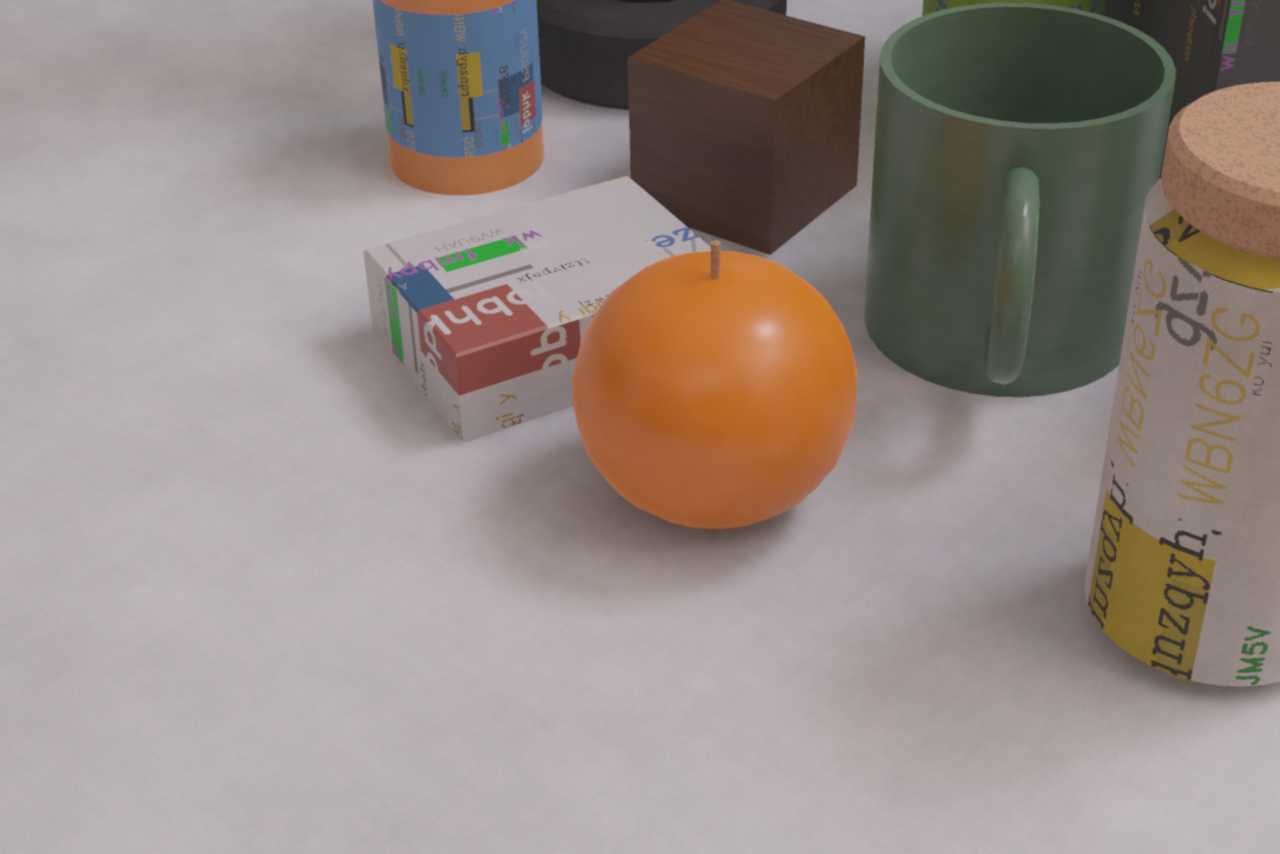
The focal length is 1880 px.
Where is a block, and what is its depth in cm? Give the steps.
Pixel: (747, 122)
Edge pixels: (629, 120), (859, 133)
Span in the image = sqrt((859 - 629)^2 + (133 - 120)^2) = 230 px
True span ≈ 7.9 cm
Distance from the camera = focal length * true span / span in the image = 1880 * 7.9 / 230 = 64.6 cm
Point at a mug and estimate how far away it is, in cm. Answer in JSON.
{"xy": [1017, 183], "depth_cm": 49.8}
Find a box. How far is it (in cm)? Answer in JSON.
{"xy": [513, 298], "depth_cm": 54.4}
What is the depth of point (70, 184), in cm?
66.9
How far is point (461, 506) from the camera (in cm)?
51.6
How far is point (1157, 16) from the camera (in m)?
0.640
